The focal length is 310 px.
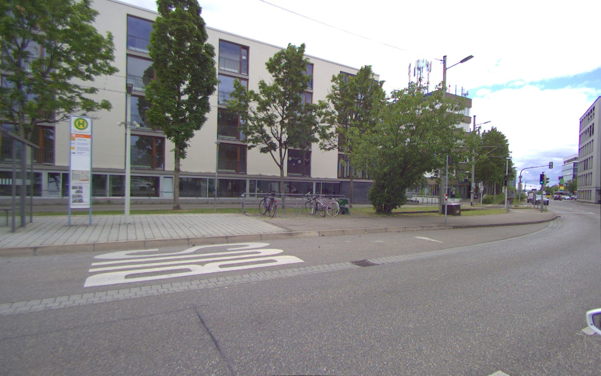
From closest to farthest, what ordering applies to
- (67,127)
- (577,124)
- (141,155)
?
(67,127) < (141,155) < (577,124)

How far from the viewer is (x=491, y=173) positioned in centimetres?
6687

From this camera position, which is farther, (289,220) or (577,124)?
(577,124)

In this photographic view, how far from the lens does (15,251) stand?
6.16 m

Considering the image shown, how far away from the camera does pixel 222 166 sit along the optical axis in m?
28.2

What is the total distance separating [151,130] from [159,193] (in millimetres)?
4684

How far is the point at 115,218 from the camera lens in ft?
33.0

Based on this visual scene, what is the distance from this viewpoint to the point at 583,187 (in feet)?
229

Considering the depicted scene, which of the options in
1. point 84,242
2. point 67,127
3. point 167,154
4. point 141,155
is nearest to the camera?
point 84,242

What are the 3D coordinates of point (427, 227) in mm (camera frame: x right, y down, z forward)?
(5016, 1423, 12421)

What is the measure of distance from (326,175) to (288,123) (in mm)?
7731

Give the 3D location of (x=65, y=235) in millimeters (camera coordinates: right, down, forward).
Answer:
(-5607, 1025, 7271)

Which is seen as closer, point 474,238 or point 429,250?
point 429,250

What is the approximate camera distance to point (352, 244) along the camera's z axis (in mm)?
8452

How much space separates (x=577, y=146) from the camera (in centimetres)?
7868

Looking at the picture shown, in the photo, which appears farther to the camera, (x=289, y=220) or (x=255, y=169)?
(x=255, y=169)

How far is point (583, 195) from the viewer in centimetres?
6981

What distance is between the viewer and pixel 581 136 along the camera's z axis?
243 feet

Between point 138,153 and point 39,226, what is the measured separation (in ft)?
58.9

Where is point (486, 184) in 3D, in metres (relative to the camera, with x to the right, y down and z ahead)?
(36.63, -1.08, 61.33)

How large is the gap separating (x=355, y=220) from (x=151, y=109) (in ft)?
38.8

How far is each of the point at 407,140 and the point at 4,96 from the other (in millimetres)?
19996

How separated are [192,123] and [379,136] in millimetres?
10023
